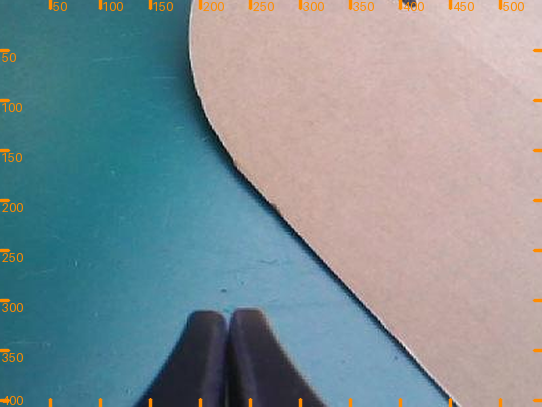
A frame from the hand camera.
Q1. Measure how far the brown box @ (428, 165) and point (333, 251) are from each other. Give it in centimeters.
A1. 6.2

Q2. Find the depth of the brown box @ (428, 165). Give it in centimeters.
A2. 29.2

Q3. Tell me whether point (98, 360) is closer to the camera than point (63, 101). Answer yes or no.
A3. yes

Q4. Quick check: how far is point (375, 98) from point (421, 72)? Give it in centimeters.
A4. 3.0

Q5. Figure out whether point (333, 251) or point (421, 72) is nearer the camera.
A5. point (333, 251)

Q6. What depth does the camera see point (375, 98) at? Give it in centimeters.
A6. 30.6

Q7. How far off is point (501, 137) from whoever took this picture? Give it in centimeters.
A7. 30.4

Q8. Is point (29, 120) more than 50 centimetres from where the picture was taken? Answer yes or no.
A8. no

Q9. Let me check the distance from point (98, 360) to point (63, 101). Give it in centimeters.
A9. 11.9

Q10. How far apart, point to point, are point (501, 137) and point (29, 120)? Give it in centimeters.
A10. 21.0

